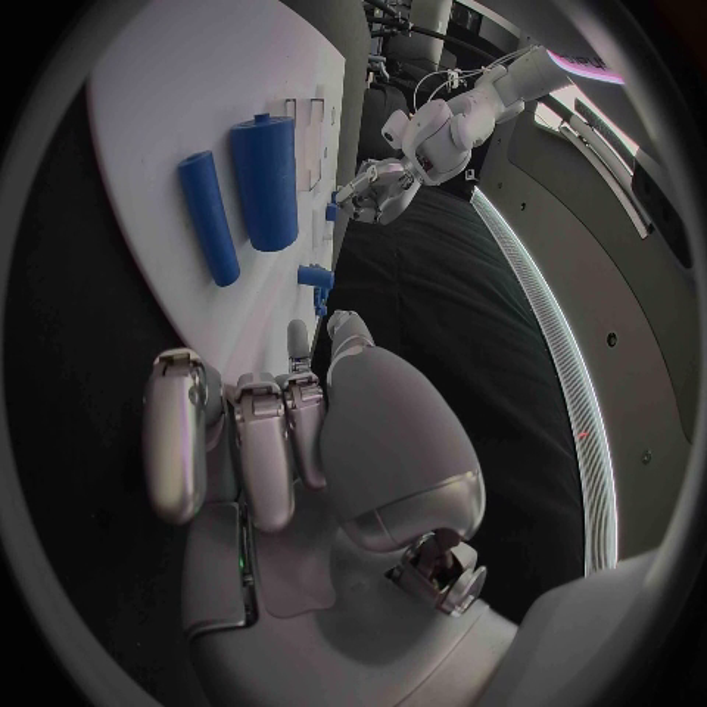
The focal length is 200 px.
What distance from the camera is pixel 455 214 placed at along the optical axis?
7.123ft

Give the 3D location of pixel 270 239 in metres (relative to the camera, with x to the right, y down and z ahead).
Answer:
(-0.047, -0.055, 0.109)

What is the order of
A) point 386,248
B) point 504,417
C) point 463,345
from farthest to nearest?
point 386,248
point 463,345
point 504,417

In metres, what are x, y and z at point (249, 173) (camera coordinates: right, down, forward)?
(-0.051, -0.075, 0.080)

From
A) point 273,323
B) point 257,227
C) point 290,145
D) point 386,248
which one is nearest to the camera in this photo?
point 290,145

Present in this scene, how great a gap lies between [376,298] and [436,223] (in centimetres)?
137.7

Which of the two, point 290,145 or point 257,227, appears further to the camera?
point 257,227

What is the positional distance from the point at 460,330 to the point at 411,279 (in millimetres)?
460

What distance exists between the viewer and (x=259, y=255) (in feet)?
0.460

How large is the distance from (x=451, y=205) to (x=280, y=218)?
3.124 m

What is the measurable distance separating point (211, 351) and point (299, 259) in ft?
0.441

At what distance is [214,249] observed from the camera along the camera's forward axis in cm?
7.6

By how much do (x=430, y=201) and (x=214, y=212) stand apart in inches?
115.97

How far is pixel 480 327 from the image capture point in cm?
122.0

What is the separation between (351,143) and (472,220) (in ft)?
8.275

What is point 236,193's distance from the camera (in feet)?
0.303

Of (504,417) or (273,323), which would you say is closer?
(273,323)

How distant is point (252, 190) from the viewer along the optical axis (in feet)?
0.285

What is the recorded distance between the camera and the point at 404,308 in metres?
1.237

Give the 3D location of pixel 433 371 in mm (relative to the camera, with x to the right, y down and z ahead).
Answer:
(473, 84, 1041)

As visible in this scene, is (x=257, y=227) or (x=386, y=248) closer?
(x=257, y=227)

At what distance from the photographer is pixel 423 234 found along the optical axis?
1.748 metres

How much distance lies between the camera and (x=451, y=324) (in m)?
1.204
